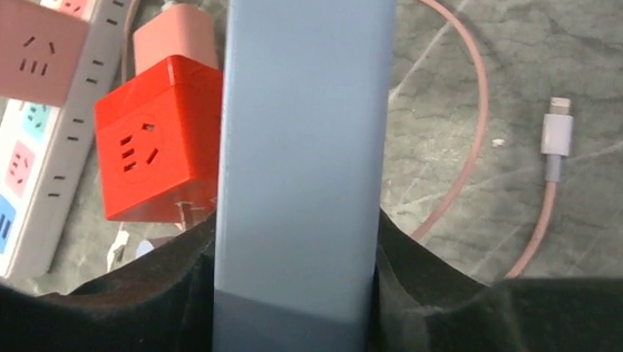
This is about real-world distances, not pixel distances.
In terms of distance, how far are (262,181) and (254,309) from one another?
0.071 ft

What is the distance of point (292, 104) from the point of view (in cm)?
7.7

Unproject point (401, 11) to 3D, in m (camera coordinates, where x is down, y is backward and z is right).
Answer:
(-0.074, -0.211, 0.040)

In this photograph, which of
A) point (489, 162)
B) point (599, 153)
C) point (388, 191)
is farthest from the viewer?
point (388, 191)

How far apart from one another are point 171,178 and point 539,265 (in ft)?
0.474

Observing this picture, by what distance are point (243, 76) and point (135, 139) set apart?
15.3 cm

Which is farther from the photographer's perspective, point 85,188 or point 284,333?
point 85,188

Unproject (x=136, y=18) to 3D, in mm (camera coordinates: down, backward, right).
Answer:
(-110, -332, -122)

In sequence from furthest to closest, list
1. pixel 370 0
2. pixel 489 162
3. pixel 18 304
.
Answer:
pixel 489 162, pixel 370 0, pixel 18 304

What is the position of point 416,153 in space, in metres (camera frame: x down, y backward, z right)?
(-0.010, -0.202, 0.044)

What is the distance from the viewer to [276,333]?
0.273 feet

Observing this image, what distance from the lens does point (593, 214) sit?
16.3 cm

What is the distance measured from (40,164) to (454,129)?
0.273 metres

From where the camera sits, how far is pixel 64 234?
0.355 meters

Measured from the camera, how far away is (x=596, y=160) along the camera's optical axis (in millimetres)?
163

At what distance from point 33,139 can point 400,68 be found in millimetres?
263

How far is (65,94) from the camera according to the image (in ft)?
1.042

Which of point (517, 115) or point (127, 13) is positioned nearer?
point (517, 115)

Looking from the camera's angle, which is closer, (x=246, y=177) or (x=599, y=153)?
(x=246, y=177)

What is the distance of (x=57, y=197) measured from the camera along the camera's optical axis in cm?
33.8

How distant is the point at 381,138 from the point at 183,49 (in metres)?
0.186

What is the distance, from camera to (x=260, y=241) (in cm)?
8.0

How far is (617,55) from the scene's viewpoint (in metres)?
0.161
